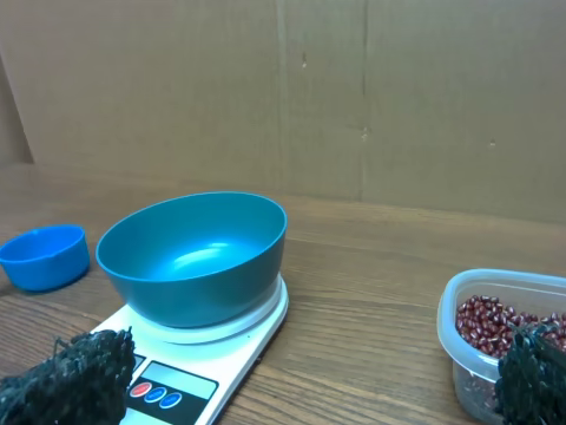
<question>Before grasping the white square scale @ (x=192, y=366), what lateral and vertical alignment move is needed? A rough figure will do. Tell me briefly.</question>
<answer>That's 0.11 metres to the left and 0.17 metres down.</answer>
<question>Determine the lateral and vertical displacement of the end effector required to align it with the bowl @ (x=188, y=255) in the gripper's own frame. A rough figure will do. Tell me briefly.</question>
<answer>Shift 0.15 metres to the left and 0.15 metres down.</answer>
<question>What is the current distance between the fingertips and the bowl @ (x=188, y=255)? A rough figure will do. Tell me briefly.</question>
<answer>approx 0.36 metres</answer>
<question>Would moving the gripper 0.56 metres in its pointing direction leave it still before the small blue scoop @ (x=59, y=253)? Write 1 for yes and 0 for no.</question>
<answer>0</answer>
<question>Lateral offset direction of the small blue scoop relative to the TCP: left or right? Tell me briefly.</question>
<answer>Going by the photo, left.</answer>
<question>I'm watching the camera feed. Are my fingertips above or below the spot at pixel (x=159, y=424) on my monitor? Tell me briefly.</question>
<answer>The fingertips appear above the spot at pixel (x=159, y=424) in the picture.</answer>
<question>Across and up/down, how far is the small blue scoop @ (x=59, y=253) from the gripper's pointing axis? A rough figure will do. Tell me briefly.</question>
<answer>Go 0.30 metres to the left and 0.15 metres down.</answer>
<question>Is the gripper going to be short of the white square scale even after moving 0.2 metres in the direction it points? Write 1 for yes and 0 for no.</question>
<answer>0</answer>
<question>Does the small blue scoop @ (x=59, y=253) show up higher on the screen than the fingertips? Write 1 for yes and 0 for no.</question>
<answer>1.</answer>
